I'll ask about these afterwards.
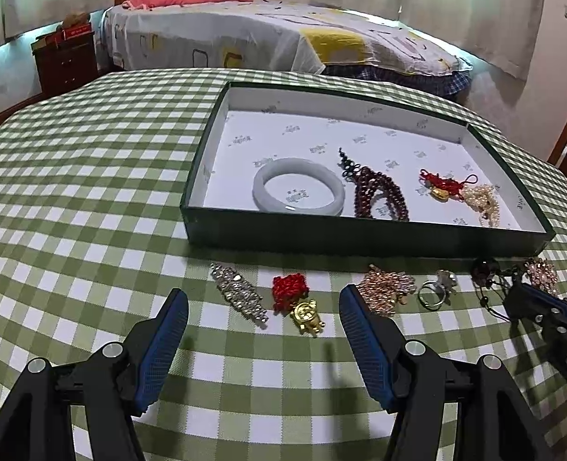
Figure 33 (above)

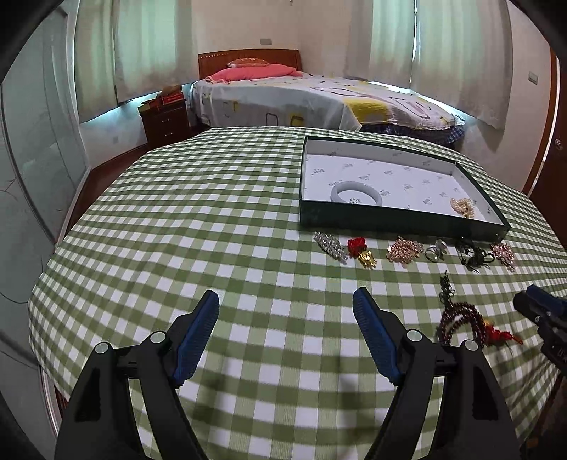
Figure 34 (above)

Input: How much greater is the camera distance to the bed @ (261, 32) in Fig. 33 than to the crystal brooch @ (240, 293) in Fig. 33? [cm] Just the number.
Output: 39.4
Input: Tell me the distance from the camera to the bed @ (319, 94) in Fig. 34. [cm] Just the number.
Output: 62.1
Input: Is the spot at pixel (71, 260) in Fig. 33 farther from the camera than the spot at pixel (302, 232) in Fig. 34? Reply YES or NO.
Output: NO
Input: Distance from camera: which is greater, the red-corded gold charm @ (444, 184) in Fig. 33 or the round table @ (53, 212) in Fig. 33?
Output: red-corded gold charm
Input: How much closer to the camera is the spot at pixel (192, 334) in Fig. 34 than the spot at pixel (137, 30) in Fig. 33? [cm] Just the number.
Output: 92.0
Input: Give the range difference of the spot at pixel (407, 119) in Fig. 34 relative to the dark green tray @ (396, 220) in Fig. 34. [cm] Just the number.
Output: 52.5
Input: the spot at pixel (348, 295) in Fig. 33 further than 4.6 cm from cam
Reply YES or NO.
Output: YES
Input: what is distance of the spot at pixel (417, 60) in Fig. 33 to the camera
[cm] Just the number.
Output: 86.0
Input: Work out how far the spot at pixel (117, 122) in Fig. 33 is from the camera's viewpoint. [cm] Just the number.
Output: 27.3
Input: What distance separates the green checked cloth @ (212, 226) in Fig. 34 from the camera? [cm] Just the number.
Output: 24.5
